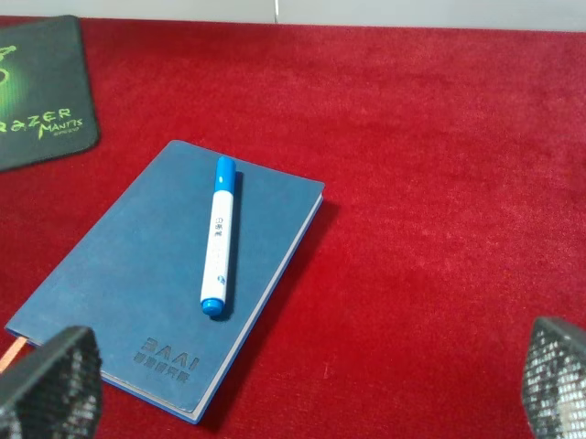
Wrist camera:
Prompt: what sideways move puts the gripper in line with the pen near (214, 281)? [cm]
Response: left: 5.7

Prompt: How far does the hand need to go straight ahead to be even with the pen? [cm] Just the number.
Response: 24.0

